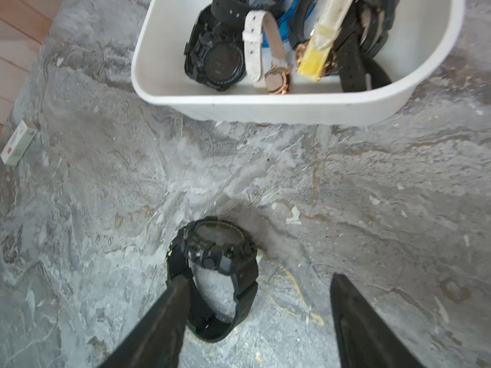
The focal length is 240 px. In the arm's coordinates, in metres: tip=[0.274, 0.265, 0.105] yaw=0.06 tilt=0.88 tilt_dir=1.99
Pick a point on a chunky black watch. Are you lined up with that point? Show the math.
Chunky black watch: pixel (211, 243)
Spot straight below the gripper: (313, 269)
Error right in the image ≈ -0.061 m
Error up in the image ≈ 0.017 m
Image right, in the arm's axes = (cos(yaw), sin(yaw)) = (cos(0.06), sin(0.06)) = (0.998, 0.060)
Image up, in the arm's axes = (-sin(yaw), cos(yaw)) = (-0.060, 0.998)
Move = error right * image right + error up * image up = -0.061 * (0.998, 0.060) + 0.017 * (-0.060, 0.998) = (-0.062, 0.013) m
Goal = tip + move = (0.274, 0.265) + (-0.062, 0.013) = (0.212, 0.278) m
Distance to move = sqrt((-0.062)^2 + 0.013^2) = 0.063 m
Lined up (within 0.02 m)? 0.063 >= 0.02, so no
